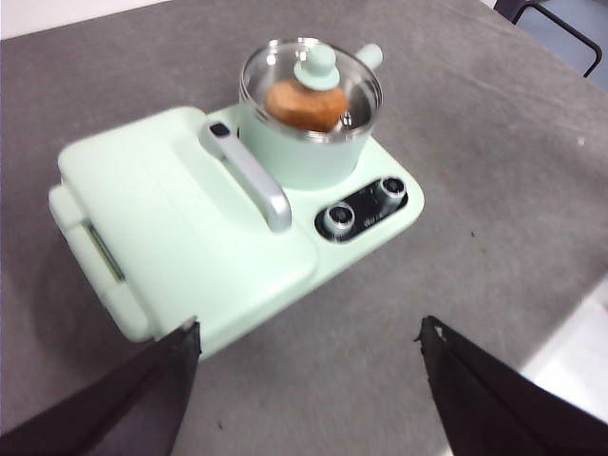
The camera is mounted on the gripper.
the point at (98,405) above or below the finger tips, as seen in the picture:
below
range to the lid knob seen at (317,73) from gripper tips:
14.8 in
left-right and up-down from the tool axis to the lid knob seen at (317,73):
right by 0.2 in; up by 2.5 in
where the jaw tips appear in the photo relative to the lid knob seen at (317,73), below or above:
below
